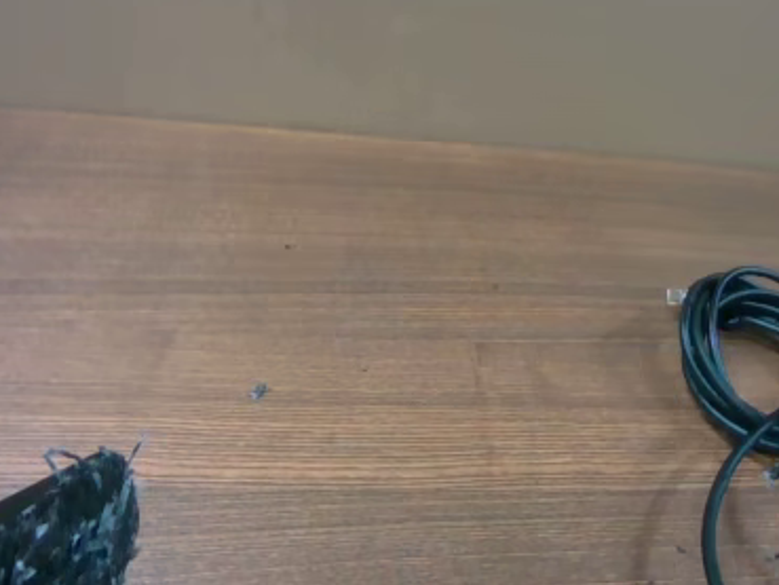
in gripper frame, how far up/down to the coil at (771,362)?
Down by 17.3 centimetres.
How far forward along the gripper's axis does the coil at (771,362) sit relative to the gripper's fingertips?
27.8 centimetres.
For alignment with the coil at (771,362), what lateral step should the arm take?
Right by 18.4 centimetres.
